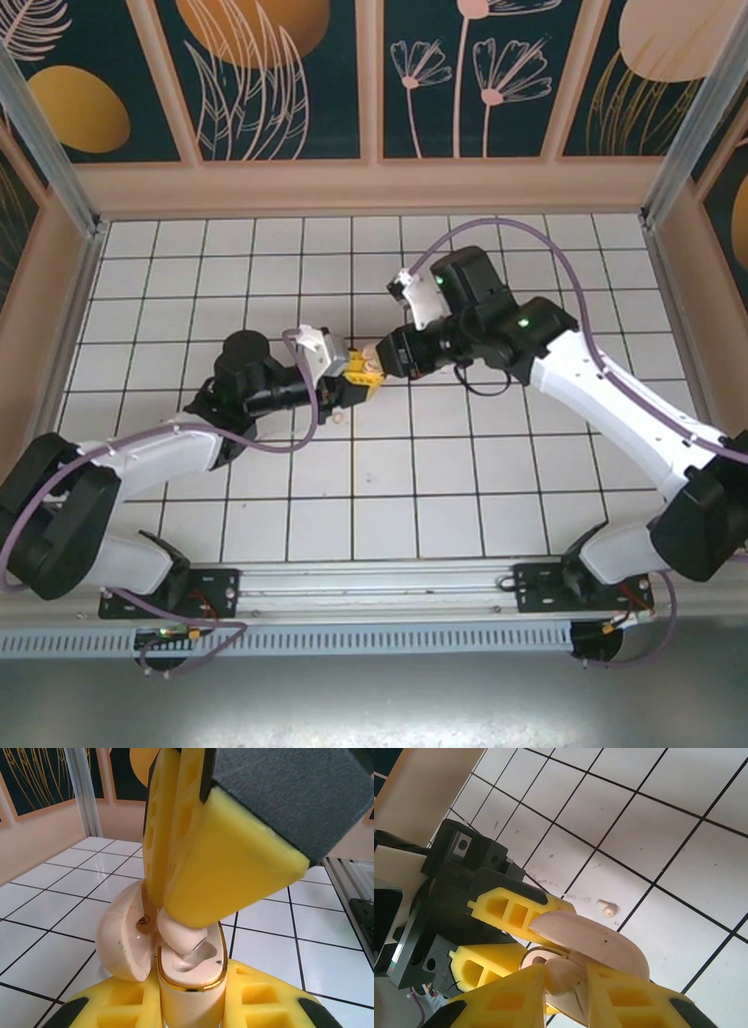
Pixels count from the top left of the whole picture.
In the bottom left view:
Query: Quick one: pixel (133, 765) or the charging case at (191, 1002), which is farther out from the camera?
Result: pixel (133, 765)
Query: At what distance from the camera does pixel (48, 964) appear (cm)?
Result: 33.0cm
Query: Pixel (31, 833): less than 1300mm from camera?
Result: yes
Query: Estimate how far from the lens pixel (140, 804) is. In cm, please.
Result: 71.5cm
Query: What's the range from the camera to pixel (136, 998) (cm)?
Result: 6.7cm
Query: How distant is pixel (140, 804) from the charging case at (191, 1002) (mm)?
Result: 728mm
